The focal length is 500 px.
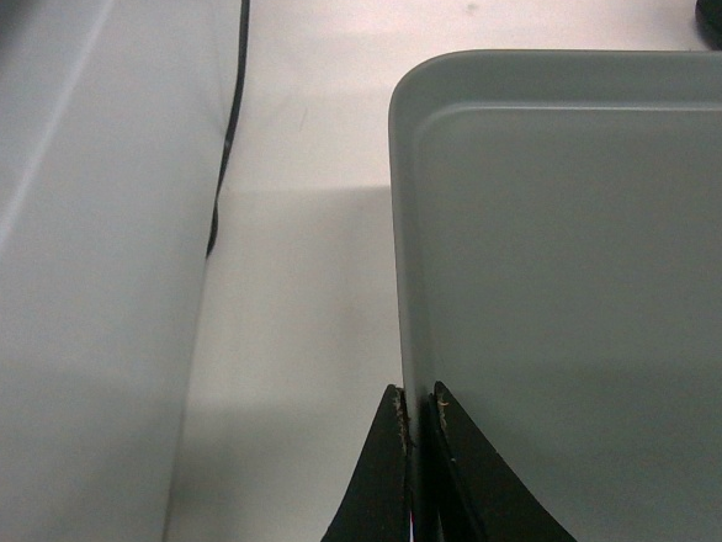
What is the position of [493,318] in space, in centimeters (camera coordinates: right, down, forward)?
(3.1, 1.1, 11.8)

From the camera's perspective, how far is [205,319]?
0.720ft

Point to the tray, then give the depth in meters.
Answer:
(580, 291), 0.122 meters

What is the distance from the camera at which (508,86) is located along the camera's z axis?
160 mm

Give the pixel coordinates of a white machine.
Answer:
(36, 291)

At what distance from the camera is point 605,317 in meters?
0.12

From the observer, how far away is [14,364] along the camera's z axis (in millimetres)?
102

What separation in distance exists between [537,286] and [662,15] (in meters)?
0.34

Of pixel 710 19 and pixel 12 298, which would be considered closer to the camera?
pixel 12 298

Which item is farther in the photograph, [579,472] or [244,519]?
[244,519]

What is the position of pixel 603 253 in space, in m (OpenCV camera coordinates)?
(0.063, -0.005, 0.128)

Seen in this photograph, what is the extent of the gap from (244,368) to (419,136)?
11.8cm

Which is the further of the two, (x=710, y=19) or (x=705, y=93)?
(x=710, y=19)

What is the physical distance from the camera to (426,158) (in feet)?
0.50

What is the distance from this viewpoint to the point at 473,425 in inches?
3.28

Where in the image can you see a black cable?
[232, 120]

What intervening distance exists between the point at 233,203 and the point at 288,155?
0.146 ft

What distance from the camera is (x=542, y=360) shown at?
0.367 feet

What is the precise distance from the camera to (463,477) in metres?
0.07

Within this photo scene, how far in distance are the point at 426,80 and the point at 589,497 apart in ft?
0.41
